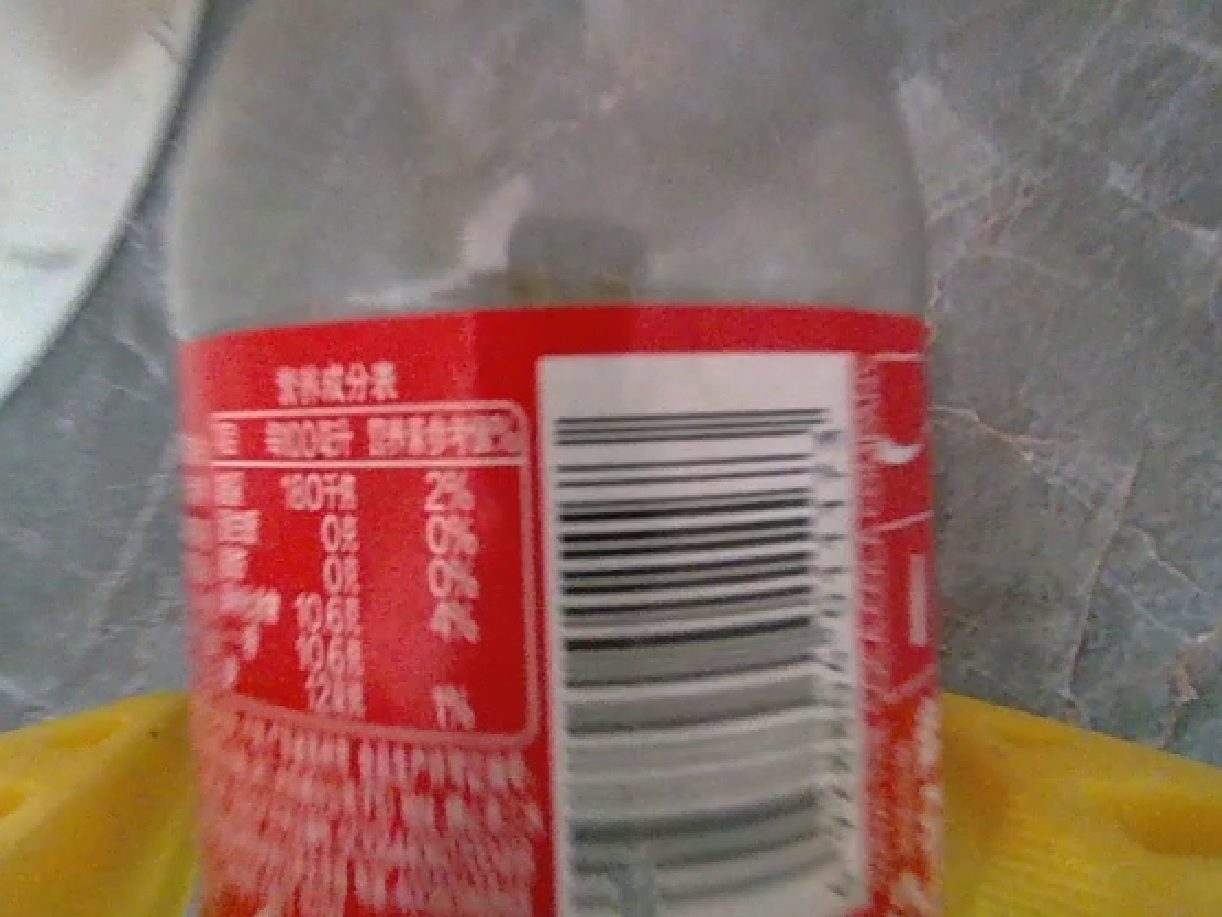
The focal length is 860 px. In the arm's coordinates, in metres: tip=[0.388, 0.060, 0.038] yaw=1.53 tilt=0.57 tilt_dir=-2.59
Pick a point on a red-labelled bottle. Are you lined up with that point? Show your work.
Red-labelled bottle: at (550, 548)
Where the gripper would land: (550, 731)
Error right in the image ≈ 0.013 m
Error up in the image ≈ 0.026 m
Image right, in the arm's axes = (cos(yaw), sin(yaw)) = (cos(1.53), sin(1.53)) = (0.041, 0.999)
Image up, in the arm's axes = (-sin(yaw), cos(yaw)) = (-0.999, 0.041)
Move = error right · image right + error up · image up = 0.013 · (0.041, 0.999) + 0.026 · (-0.999, 0.041) = (-0.025, 0.014) m
New position = tip + move = (0.388, 0.060) + (-0.025, 0.014) = (0.363, 0.074) m
Distance to move = √((-0.025)² + 0.014²) = 0.029 m
Lined up (within 0.02 m)? 0.029 ≥ 0.02, so no
